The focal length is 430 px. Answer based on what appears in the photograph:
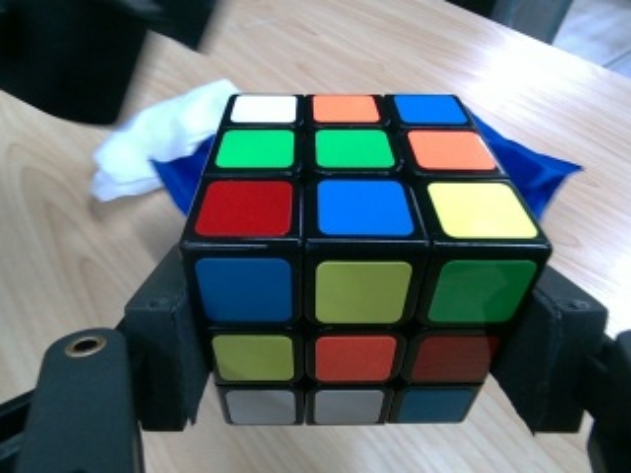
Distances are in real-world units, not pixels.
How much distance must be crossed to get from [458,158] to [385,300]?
3.2 centimetres

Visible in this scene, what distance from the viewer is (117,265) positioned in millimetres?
214

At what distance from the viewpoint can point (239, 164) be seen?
0.262ft

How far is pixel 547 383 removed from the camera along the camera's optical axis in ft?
0.238

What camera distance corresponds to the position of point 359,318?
76mm

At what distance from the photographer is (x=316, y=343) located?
0.080m

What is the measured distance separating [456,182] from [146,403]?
6.6 cm

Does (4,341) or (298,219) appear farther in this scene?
(4,341)

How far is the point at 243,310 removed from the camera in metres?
0.075

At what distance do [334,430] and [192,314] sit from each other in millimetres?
118

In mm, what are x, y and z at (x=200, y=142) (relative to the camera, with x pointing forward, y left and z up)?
(241, 65, 53)

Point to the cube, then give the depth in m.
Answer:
[355, 227], 0.068 m

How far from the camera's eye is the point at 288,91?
0.338 m

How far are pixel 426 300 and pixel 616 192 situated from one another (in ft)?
0.919

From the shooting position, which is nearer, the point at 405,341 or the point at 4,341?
the point at 405,341

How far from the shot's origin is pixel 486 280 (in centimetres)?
7.2

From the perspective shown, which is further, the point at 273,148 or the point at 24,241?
the point at 24,241

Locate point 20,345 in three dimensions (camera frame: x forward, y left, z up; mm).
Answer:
(182, 128, -48)
